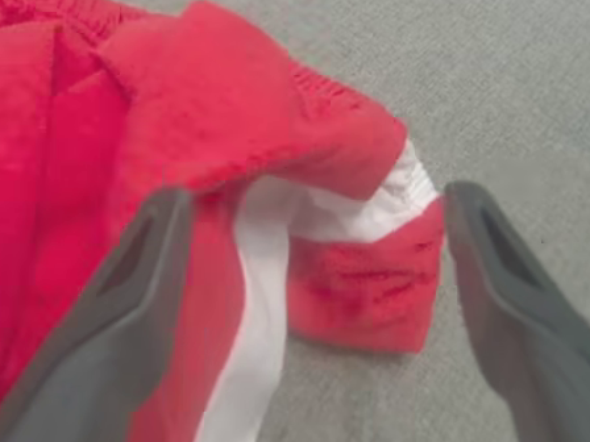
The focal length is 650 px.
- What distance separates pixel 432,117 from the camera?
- about 0.279 m
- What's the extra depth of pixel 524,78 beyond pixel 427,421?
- about 0.121 m
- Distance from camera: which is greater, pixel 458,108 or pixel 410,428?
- pixel 458,108
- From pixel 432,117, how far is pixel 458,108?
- about 0.019 m
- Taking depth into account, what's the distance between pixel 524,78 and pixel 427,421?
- about 0.196 m
